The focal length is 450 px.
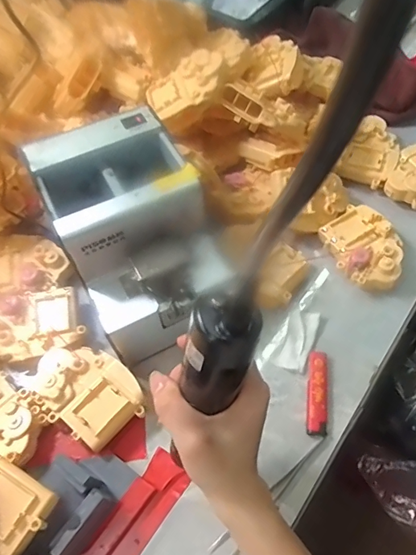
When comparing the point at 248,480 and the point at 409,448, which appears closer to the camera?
the point at 248,480

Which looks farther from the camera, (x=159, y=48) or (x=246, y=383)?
(x=159, y=48)

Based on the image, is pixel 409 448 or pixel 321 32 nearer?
pixel 409 448

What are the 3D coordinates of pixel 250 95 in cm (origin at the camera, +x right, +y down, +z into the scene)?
(4.8, -20.0, 49.2)

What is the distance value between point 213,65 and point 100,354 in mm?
322

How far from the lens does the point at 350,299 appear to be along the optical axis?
46.7 centimetres

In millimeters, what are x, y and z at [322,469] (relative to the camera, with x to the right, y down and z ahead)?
(103, 171, 389)

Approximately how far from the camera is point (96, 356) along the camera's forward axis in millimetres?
428

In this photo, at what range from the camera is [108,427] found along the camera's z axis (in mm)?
391

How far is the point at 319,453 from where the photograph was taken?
394mm

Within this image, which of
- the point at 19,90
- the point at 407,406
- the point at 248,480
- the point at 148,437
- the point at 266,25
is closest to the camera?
the point at 248,480

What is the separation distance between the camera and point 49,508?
1.088ft

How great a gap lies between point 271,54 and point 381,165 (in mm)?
197

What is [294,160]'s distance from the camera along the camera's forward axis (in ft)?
1.72

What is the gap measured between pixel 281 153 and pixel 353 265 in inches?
6.02

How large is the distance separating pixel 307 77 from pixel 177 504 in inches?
20.02

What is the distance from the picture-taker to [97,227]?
370 mm

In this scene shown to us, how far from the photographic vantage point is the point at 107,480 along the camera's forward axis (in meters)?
0.39

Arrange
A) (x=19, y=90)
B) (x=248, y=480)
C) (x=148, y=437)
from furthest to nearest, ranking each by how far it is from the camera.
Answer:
(x=19, y=90) > (x=148, y=437) > (x=248, y=480)

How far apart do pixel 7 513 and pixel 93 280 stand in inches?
7.29

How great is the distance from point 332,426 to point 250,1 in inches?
25.93

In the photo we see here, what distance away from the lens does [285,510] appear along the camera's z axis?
14.62 inches

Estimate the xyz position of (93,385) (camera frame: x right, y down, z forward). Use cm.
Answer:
(-10.3, 9.7, 41.0)
